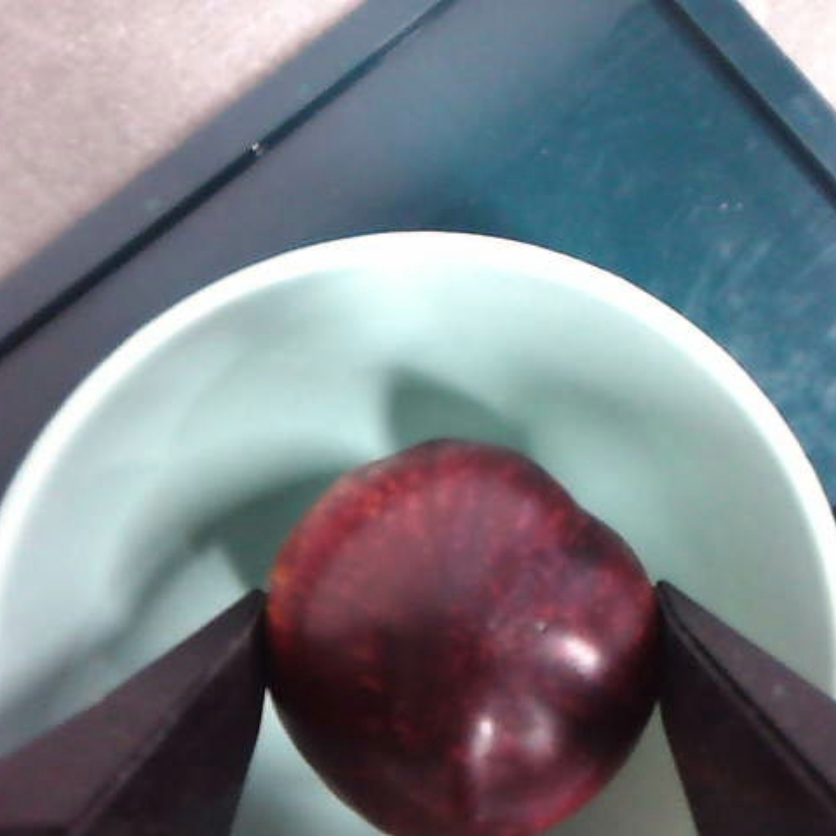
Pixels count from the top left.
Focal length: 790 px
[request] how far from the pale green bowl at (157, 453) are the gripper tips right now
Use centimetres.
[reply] From the end effector fingertips to the pale green bowl at (157, 453) it is 5.5 cm.
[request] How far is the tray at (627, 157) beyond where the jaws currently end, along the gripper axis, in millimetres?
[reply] The forward distance from the fingertips along the approach axis to the tray at (627, 157) is 83 mm.
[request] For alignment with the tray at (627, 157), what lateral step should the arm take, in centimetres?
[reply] Seen from the wrist camera, the tray at (627, 157) is offset from the fingertips by 3.6 cm to the right.
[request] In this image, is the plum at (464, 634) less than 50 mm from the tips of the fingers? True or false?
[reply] true
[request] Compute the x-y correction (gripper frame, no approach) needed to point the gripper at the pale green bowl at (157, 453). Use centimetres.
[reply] The in-plane displacement from the gripper axis to the pale green bowl at (157, 453) amounts to 4.9 cm to the left and 2.2 cm up.
